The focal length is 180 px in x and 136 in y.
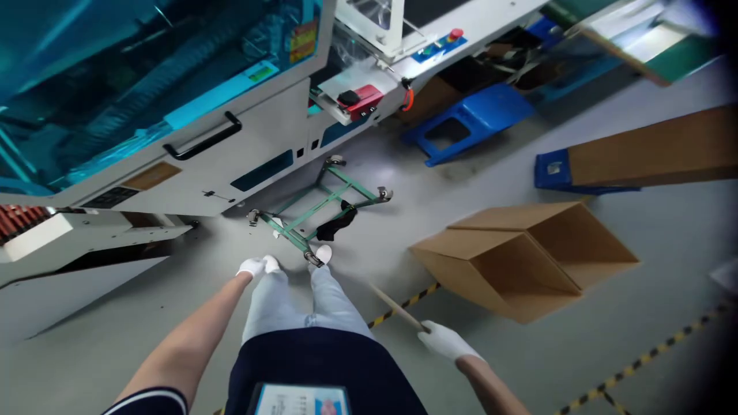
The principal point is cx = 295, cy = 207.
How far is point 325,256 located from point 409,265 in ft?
2.149

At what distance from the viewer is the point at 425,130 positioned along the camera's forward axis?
4.105 ft

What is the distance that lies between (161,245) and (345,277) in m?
1.399

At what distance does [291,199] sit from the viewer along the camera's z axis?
1354 millimetres

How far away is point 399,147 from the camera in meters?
1.404

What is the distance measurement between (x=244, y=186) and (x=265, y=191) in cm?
31.8

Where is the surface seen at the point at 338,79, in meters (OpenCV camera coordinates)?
(0.134, -0.527, 0.565)

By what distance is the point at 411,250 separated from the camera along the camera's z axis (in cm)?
130.5

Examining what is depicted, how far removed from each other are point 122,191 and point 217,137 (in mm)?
335

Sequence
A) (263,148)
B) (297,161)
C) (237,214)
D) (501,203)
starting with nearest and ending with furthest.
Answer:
1. (263,148)
2. (297,161)
3. (237,214)
4. (501,203)

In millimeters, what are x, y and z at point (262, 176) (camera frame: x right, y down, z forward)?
(-189, -233, 1043)

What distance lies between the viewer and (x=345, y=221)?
4.300ft

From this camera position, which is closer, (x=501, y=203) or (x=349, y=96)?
(x=349, y=96)

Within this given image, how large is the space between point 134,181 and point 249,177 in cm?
50.8

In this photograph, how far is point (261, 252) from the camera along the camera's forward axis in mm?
1362

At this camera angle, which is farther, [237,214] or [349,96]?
[237,214]

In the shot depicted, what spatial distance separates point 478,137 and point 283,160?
1161 millimetres

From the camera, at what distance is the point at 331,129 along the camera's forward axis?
0.933 meters

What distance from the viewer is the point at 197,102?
465mm

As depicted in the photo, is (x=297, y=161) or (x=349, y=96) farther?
(x=297, y=161)

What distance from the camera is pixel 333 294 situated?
69.5 centimetres

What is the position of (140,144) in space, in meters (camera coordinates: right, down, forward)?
(-0.427, -0.229, 0.500)

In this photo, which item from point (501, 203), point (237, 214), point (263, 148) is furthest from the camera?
point (501, 203)
